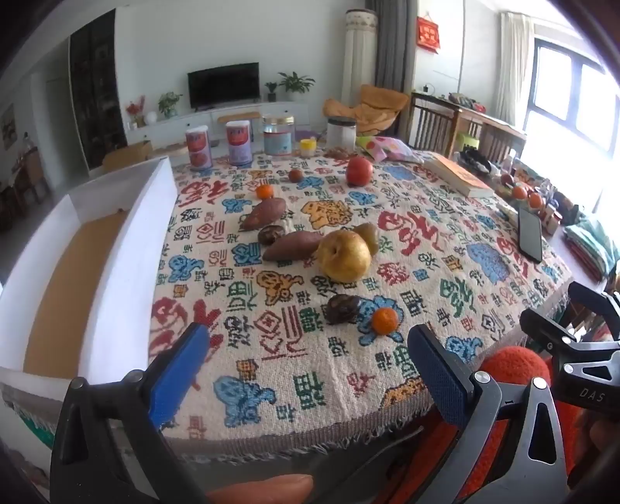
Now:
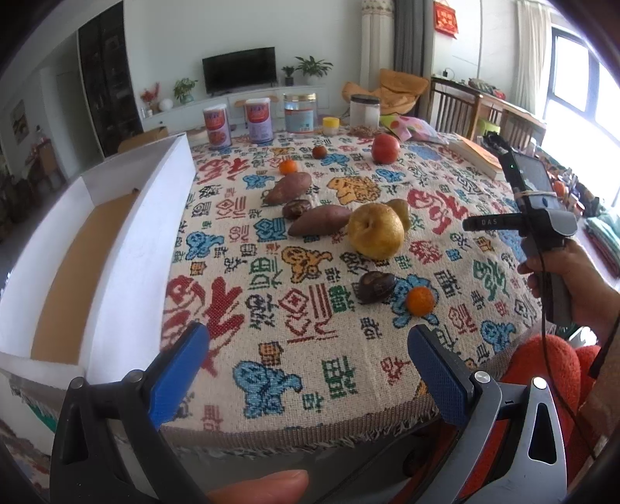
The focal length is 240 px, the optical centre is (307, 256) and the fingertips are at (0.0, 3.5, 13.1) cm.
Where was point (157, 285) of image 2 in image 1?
[143, 306]
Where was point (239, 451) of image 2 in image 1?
[222, 458]
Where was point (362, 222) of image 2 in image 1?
[330, 249]
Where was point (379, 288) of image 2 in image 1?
[345, 310]
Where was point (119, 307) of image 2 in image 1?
[111, 327]
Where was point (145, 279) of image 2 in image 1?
[133, 300]
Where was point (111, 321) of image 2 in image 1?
[105, 340]
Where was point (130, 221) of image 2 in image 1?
[120, 242]
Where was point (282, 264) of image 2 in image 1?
[257, 288]
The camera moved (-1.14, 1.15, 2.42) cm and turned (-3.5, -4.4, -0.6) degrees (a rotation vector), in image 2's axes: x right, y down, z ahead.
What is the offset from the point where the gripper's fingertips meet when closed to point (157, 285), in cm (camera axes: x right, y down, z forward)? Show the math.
In image 1: (143, 306)
Lens distortion: too large to triangulate
Depth by eye ≈ 23.7 cm
Right of the camera ≈ -17.3 cm
Down from the camera ≈ 3.3 cm
Offset = (right, down, depth) - fingertips = (-17.3, 3.3, 23.7) - (0.0, 3.5, 13.1) = (-17.3, -0.2, 10.6) cm
Between the fingers? no
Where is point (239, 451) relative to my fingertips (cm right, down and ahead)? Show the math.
In image 1: (222, 458)
Lens distortion: too large to triangulate
Depth by eye ≈ 15.6 cm
Right of the camera ≈ -6.1 cm
Down from the camera ≈ 17.6 cm
Offset = (right, down, depth) - fingertips = (-6.1, 17.6, 15.6) - (0.0, 3.5, 13.1) = (-6.1, 14.1, 2.5) cm
Between the fingers? no
